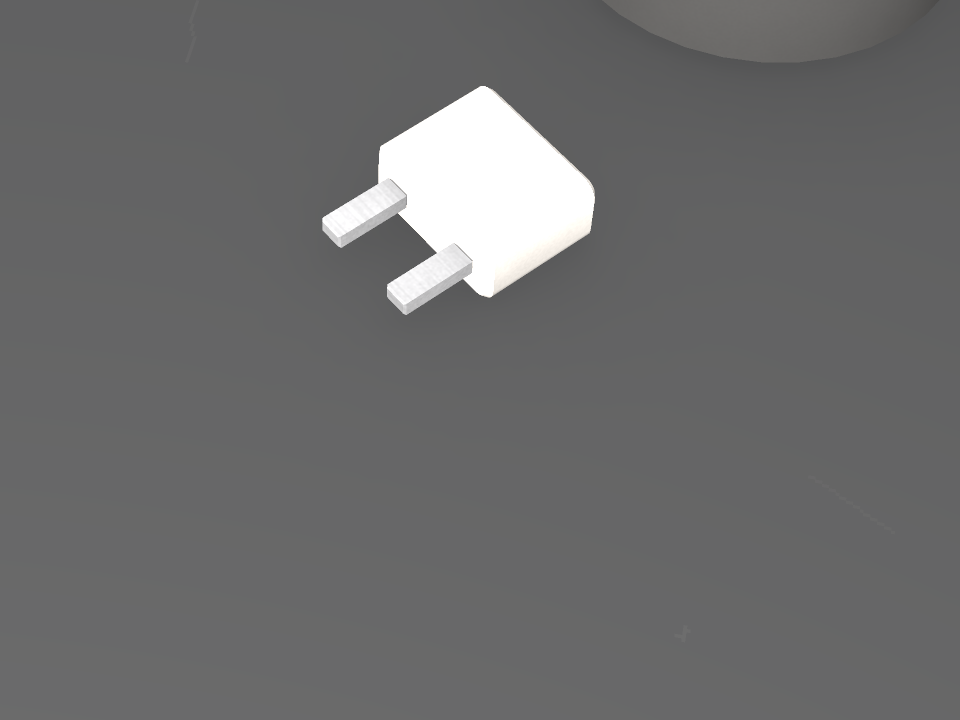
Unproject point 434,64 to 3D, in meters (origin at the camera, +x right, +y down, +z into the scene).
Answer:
(-0.010, -0.067, 0.515)

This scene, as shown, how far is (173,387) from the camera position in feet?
1.517

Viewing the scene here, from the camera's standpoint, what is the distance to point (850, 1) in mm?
501

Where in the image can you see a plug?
(472, 199)

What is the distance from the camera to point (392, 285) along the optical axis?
46.6 cm

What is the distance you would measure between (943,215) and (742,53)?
59mm

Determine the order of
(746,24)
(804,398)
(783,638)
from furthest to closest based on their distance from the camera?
(746,24)
(804,398)
(783,638)

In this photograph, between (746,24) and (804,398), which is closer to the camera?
(804,398)

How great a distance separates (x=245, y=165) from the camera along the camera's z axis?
496mm

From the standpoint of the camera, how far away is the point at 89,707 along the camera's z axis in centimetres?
42.1

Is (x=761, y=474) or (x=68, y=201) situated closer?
(x=761, y=474)

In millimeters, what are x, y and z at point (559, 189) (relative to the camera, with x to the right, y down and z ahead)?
(17, -36, 473)

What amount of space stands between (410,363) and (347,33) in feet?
0.304

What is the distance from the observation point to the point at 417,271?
46.8 cm

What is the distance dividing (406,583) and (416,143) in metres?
0.098

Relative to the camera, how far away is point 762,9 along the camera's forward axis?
50.0 centimetres

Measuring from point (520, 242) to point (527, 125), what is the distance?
30 millimetres

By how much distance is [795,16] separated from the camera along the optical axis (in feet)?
1.647
